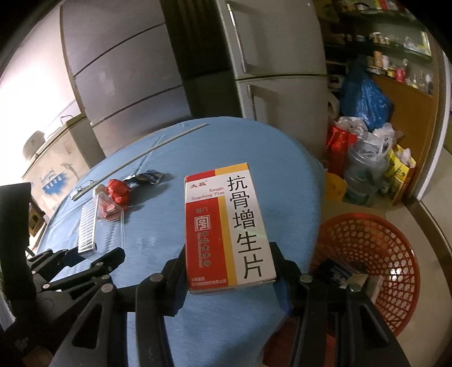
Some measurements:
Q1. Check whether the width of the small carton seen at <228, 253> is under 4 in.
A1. yes

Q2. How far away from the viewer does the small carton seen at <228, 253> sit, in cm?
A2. 9.0 cm

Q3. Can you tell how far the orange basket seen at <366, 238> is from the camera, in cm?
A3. 27.1 cm

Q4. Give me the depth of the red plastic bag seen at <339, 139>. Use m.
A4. 0.882 m

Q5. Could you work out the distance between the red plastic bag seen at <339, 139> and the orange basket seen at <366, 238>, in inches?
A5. 34.0 in

